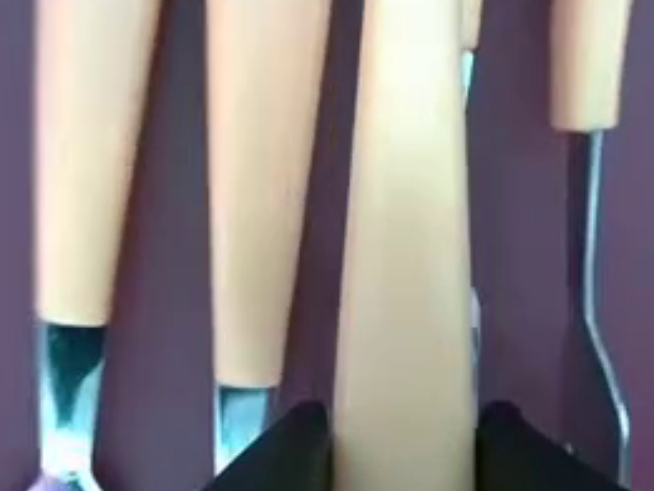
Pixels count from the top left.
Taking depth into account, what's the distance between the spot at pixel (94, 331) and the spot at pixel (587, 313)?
The actual distance between the spot at pixel (94, 331) and the spot at pixel (587, 313) is close to 8.1 cm.
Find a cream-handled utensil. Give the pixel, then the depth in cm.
(403, 298), 9.3 cm
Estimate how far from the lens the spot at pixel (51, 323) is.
Seen from the camera, the spot at pixel (51, 323) lies at a depth of 12.6 cm.
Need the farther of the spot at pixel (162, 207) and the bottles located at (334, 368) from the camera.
I can't find the bottles in this picture.
